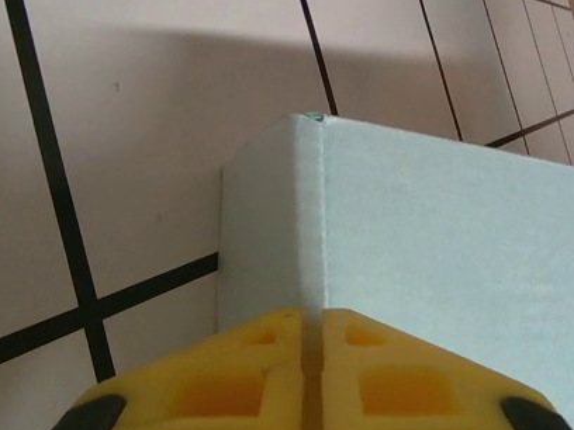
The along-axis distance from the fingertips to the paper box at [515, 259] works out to 36 millimetres.
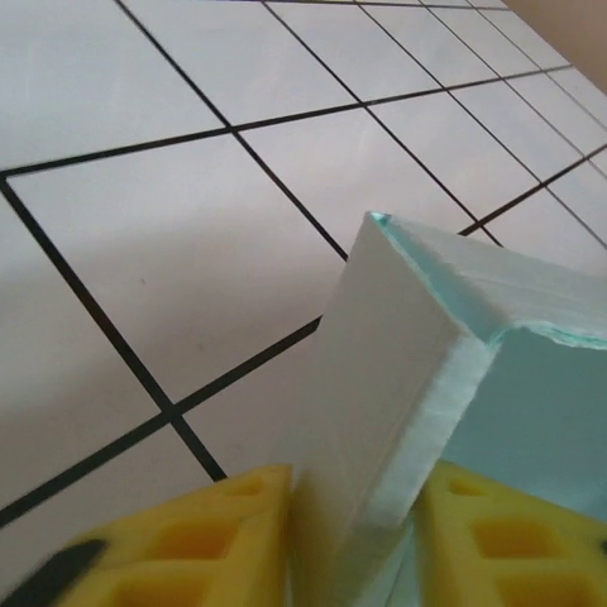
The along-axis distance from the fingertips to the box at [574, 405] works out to 54 millimetres.
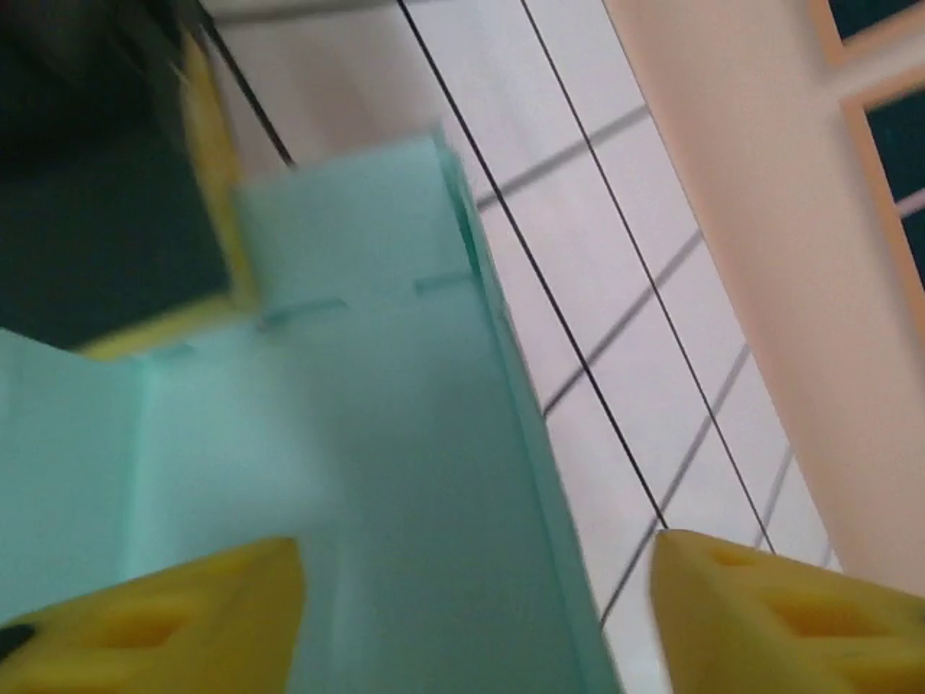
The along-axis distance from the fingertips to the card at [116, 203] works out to 23 millimetres.
